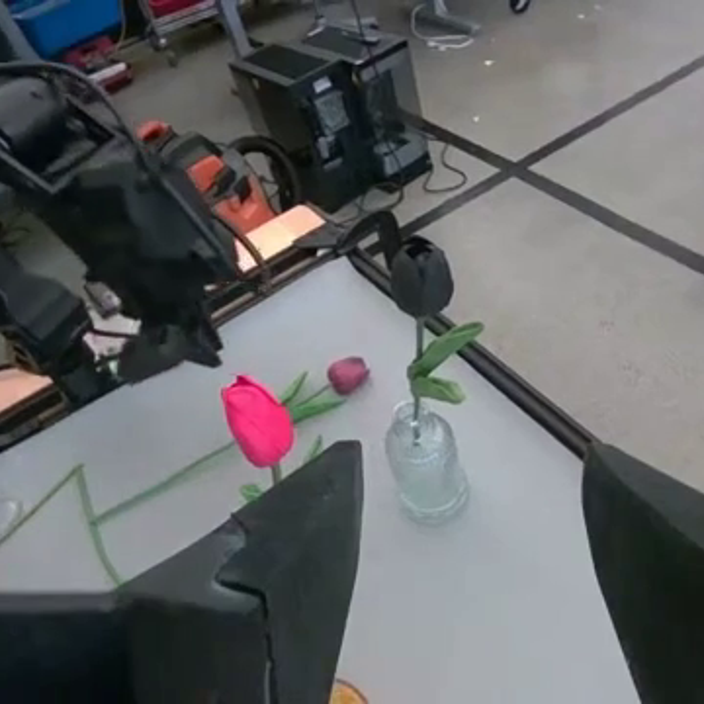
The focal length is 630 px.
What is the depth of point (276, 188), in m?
2.290
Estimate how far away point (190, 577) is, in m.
0.060
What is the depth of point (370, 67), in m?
2.229
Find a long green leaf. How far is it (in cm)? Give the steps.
Pixel: (442, 349)
Endpoints: (408, 375), (475, 323)
Span in pixels = sqrt((475 - 408)^2 + (375 - 323)^2) = 85 px
True span: about 5.3 cm
Distance from the camera = focal length * true span / span in pixels = 630 * 5.3 / 85 = 39.3 cm
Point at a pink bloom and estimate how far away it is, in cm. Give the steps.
Pixel: (261, 423)
Endpoints: (223, 390), (285, 452)
Span in pixels = sqrt((285 - 223)^2 + (452 - 390)^2) = 88 px
True span: about 4.3 cm
Distance from the camera = focal length * true span / span in pixels = 630 * 4.3 / 88 = 30.8 cm
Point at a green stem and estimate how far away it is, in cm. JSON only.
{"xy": [83, 482], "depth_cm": 68.3}
